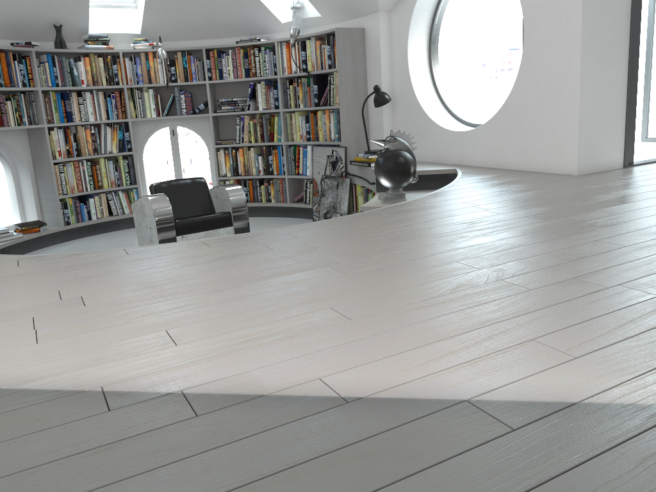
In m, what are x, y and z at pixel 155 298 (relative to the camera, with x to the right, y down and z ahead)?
(-0.59, 0.24, 1.94)

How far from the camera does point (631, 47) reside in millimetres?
4118

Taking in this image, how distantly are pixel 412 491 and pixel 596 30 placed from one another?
3.92m

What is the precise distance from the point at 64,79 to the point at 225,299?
5.29 meters

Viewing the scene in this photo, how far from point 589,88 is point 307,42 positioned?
3.17m

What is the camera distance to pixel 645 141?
19.6ft

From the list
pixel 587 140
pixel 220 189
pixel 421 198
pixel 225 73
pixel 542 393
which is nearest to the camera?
pixel 542 393

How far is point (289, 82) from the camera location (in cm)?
654

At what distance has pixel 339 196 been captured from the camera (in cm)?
601

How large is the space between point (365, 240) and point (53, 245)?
4757mm

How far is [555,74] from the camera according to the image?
410cm

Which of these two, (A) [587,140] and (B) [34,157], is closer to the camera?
(A) [587,140]

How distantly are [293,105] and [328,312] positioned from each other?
5.10 metres

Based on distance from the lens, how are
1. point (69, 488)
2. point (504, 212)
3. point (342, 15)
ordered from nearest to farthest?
point (69, 488) < point (504, 212) < point (342, 15)

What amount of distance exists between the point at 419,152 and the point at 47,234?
13.2 feet

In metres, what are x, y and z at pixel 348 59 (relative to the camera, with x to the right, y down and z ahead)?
(0.21, -1.75, 5.86)

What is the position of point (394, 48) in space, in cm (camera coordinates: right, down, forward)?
(67, -182, 573)

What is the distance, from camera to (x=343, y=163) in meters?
5.98

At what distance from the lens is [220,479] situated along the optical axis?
37.9 inches

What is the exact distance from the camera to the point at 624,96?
4.18 m

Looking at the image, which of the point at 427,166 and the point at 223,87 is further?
the point at 223,87

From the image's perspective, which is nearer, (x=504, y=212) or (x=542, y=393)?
(x=542, y=393)

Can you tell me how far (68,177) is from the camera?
247 inches
